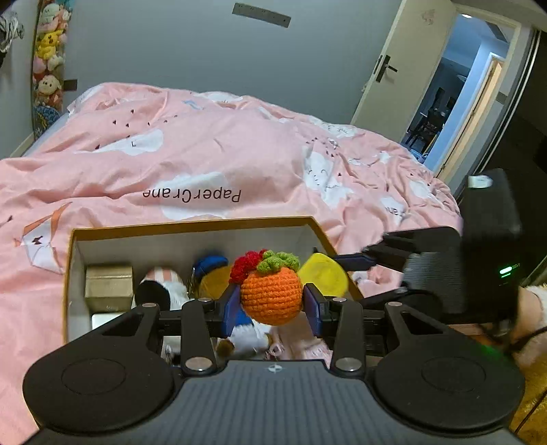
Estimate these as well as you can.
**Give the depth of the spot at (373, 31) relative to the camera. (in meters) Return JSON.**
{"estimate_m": 1.520}

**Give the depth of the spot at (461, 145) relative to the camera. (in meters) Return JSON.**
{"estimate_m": 2.509}

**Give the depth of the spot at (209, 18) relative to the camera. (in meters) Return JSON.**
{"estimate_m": 1.253}

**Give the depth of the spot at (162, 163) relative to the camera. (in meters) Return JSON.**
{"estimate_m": 0.428}

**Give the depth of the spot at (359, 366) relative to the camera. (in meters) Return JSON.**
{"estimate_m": 0.059}

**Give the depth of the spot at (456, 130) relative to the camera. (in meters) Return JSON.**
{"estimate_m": 2.520}

